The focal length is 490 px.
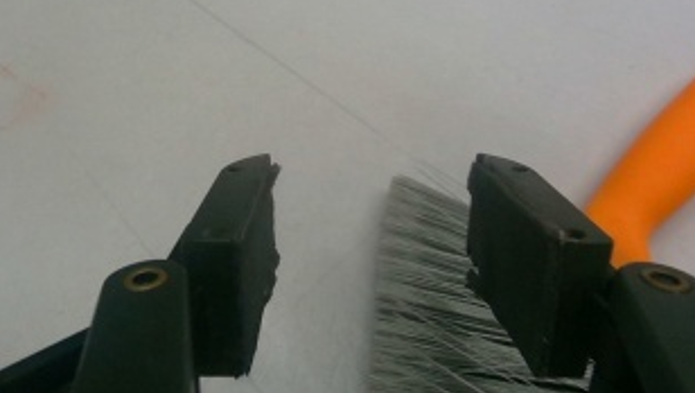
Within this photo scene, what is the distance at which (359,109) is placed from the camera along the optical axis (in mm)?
198

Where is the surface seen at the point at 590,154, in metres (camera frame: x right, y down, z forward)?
(0.088, -0.015, 0.180)

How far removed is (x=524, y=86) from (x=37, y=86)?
215mm

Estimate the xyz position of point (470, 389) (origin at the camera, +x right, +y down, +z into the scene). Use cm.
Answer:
(3.4, 5.3, 14.0)

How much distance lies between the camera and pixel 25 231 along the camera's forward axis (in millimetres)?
175

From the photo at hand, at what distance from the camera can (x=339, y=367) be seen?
0.146 meters

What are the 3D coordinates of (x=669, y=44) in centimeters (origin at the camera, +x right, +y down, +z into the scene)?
(13.6, -6.5, 20.8)

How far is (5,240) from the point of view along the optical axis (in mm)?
173

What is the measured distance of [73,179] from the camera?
0.613 feet

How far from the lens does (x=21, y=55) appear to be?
0.753ft

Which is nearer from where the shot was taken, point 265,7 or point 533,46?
point 533,46

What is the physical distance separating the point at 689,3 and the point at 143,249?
25.4 cm

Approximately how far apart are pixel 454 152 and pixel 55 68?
0.615ft

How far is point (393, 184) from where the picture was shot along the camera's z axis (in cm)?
17.8

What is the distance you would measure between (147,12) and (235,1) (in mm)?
46

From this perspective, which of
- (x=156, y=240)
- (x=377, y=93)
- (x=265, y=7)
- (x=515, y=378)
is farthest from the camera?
(x=265, y=7)

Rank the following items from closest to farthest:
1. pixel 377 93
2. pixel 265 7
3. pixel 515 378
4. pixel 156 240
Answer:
pixel 515 378 < pixel 156 240 < pixel 377 93 < pixel 265 7

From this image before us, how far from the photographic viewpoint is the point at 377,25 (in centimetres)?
22.5

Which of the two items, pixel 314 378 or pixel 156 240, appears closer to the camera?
pixel 314 378

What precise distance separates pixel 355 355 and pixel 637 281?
0.094m

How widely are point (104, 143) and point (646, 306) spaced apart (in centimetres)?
19.4

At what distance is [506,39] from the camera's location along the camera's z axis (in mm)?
216

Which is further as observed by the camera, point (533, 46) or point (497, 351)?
point (533, 46)
